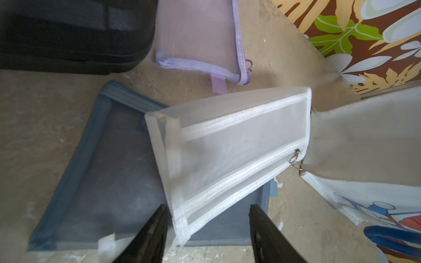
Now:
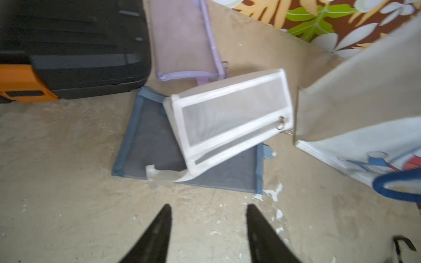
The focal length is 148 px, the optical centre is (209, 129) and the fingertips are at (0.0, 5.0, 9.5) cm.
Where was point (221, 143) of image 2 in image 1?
[226, 187]
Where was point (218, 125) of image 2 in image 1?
[227, 162]
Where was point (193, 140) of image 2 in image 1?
[190, 190]
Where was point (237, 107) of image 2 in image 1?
[254, 135]
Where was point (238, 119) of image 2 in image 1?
[252, 153]
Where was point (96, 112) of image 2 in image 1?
[33, 102]
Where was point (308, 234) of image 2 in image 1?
out of view
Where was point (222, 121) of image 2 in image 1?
[232, 157]
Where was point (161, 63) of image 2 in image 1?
[164, 39]
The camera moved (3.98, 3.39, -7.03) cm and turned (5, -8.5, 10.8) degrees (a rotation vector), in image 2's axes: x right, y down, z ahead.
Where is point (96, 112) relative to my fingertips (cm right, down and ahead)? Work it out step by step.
Match in image 1: (33, 102)
Lens distortion: small
Without the rotation = (33, 102) rotated by (-5, 8.5, -10.8) degrees = (78, 145)
Parallax in y = 145 − 112 = 33 px
Pixels from centre = 145 − 129 = 16 px
Depth = (focal length × move down − pixels from centre × move ahead) / parallax = (148 × 3.39 − 16 × (-7.03)) / 33 = (501.72 − (-112.48)) / 33 = 614.2 / 33 = 18.6 cm
Right of the camera ≈ -14.3 cm
Down from the camera ≈ -2.0 cm
Offset = (right, down, depth) − fingertips = (-14.3, -2.0, 18.6) − (0.0, 5.0, 9.5) = (-14.3, -7.0, 9.1) cm
Is that point where the fingertips would close? no
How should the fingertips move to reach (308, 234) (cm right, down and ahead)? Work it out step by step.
Match in image 1: out of view, so can't triangulate
Depth by eye ≈ 26.0 cm
Right of the camera ≈ 17.5 cm
Down from the camera ≈ 17.3 cm
Offset = (right, down, depth) − fingertips = (17.5, 17.3, 26.0) − (0.0, 5.0, 9.5) = (17.5, 12.3, 16.5) cm
Is that point where the fingertips would close? no
